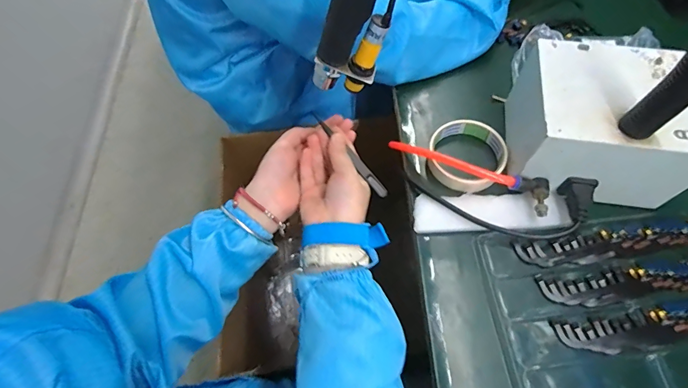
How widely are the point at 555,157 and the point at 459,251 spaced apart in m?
0.13

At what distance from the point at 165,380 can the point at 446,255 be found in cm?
29.7

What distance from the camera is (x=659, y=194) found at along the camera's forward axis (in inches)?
15.60

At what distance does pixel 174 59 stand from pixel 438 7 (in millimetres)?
406

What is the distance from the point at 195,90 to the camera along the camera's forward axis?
64.2cm

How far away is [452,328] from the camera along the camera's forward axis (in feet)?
1.25

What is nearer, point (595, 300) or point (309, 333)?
point (309, 333)

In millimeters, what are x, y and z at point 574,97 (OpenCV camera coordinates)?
(216, -90, 362)

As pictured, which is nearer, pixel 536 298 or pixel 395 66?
pixel 536 298

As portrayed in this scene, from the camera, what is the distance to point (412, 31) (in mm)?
460

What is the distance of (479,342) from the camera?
36.9 centimetres

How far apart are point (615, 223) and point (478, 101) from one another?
0.755ft

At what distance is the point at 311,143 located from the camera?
403mm

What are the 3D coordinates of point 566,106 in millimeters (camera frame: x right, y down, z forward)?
(205, -80, 355)

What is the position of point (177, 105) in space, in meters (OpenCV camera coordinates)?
(-0.684, -0.364, 1.586)

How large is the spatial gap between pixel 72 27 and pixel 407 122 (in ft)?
5.83

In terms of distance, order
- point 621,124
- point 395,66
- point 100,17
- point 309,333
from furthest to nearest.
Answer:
point 100,17
point 395,66
point 621,124
point 309,333

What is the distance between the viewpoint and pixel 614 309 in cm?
36.7

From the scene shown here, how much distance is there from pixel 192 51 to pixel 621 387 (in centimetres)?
65.8

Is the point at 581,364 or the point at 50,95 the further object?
the point at 50,95

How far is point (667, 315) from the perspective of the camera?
0.36m

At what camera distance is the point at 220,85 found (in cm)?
61.0

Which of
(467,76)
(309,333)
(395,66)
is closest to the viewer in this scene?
(309,333)
